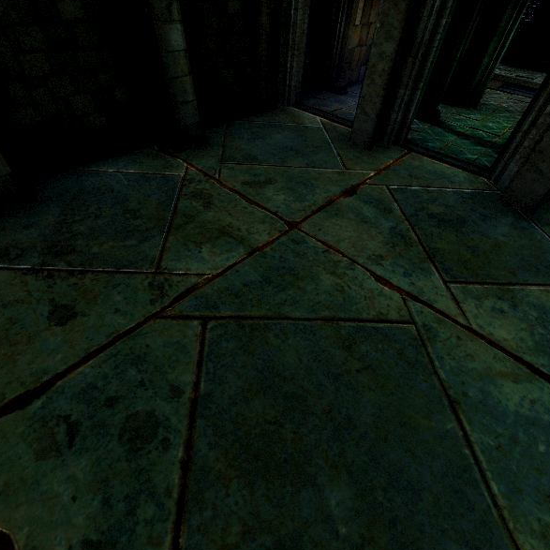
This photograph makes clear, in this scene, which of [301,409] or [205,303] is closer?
[301,409]

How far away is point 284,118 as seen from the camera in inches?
298

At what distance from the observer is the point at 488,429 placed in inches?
102

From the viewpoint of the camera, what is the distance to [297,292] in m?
3.59

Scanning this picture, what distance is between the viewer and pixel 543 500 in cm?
225

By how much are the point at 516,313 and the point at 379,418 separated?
2.32 meters

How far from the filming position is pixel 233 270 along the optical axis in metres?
3.79

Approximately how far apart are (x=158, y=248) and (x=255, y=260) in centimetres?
129

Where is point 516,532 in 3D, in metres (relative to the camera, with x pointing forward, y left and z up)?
(2.11, -1.74, -1.85)

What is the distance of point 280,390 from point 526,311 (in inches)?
124

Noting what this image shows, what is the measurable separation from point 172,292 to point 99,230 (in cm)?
165

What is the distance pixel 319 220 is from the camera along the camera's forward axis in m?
4.63

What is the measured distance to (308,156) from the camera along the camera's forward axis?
615 cm

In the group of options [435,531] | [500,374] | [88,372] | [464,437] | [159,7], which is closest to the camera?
[435,531]

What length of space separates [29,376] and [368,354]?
10.5 ft

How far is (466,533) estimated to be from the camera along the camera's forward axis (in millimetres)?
2096

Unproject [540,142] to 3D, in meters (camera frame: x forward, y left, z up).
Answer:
(4.56, -4.07, 2.03)

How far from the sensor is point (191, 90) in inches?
220

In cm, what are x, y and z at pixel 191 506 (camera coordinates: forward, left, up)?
(213, 59, -165)

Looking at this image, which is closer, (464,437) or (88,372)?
(464,437)

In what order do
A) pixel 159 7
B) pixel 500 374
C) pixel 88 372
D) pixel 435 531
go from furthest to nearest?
pixel 159 7
pixel 500 374
pixel 88 372
pixel 435 531

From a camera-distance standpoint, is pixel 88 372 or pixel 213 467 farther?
pixel 88 372

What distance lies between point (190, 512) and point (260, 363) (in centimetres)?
125
